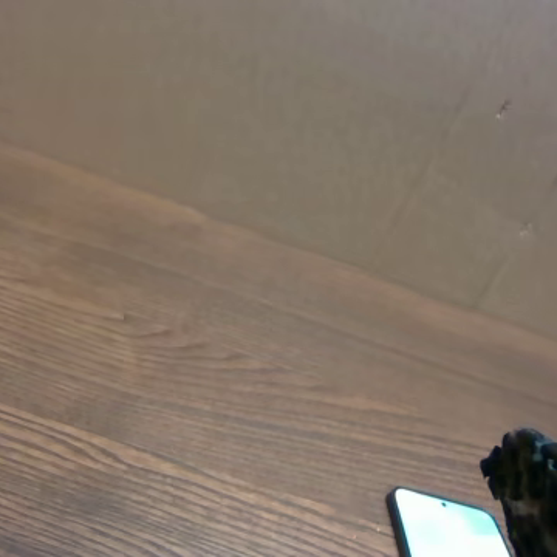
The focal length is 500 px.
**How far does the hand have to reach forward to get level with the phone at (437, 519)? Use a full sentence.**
Along where the gripper points, the separation between its tips and the phone at (437, 519) is 148 mm.

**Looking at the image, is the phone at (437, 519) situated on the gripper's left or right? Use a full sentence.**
The lateral correction needed for the phone at (437, 519) is to the right.

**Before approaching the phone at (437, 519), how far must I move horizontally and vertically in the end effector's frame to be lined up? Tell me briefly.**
You'd move 136 mm right and 206 mm down.

